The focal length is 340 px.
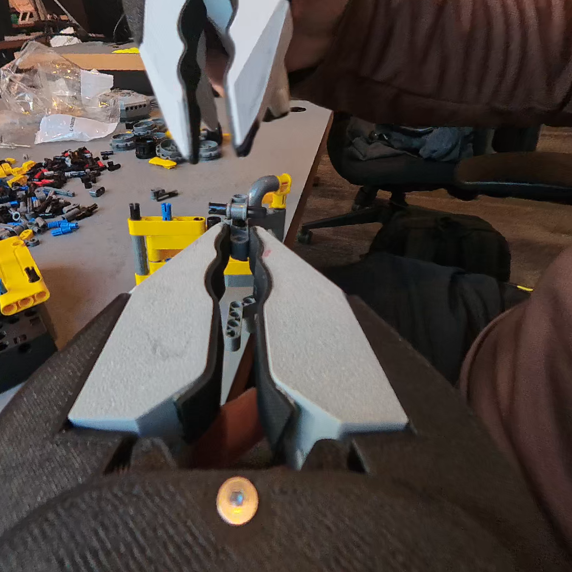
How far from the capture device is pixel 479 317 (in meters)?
0.348

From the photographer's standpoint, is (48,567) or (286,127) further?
(286,127)

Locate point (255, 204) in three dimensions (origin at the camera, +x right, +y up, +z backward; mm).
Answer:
(-14, 36, -147)

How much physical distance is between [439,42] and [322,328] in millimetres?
270

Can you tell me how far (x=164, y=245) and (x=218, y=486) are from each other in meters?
0.139

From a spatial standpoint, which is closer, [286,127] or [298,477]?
[298,477]

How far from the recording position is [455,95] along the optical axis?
281mm

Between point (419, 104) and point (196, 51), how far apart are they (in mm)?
203

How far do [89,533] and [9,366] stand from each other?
0.504 ft

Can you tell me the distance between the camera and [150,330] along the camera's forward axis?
3.20 inches

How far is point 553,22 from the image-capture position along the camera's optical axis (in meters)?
0.259

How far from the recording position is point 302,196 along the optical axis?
34.1cm

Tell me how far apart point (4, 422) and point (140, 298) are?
40 mm

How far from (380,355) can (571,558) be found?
180 mm

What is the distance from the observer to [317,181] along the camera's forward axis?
75.76 inches

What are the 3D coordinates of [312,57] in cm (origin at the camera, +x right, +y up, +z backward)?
(1.9, 16.3, -23.8)

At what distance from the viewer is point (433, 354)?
0.321m

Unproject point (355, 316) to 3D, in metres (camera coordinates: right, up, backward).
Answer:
(0.017, -0.007, -0.092)

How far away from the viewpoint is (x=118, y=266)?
0.239 meters

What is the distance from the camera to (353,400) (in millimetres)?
72
